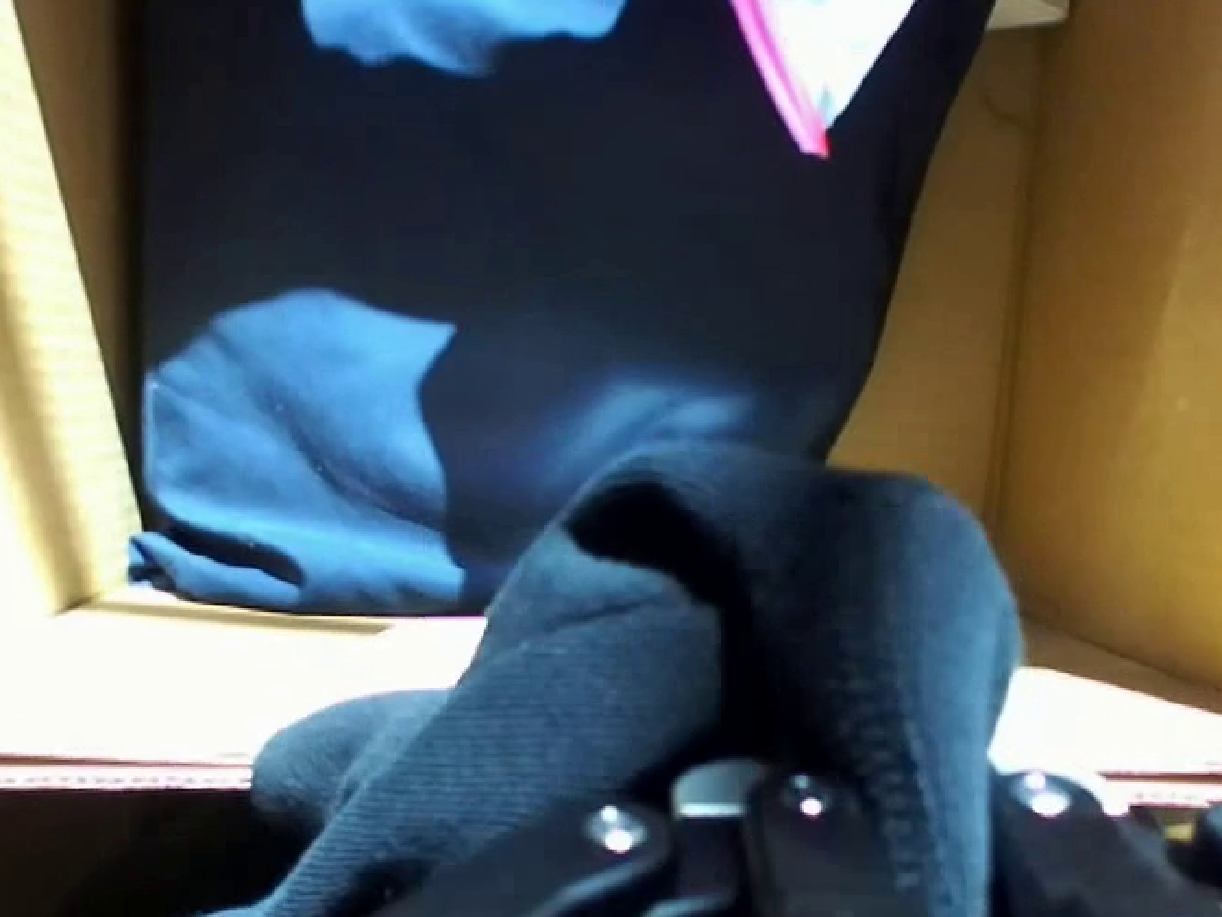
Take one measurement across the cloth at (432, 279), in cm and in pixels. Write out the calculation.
Physical size: about 24.4 cm
Opposite edges: (143, 275), (892, 286)
Size in pixels = sqrt((892 - 143)^2 + (286 - 275)^2) = 749 px
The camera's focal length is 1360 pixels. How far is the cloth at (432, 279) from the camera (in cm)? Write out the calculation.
Depth = focal length * physical size / size in pixels = 1360 * 24.4 / 749 = 44.3 cm
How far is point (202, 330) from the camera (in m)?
0.44
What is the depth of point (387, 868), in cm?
14.4
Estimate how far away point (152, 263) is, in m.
0.44
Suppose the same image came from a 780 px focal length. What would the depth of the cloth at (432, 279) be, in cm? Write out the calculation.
Depth = focal length * physical size / size in pixels = 780 * 24.4 / 749 = 25.4 cm
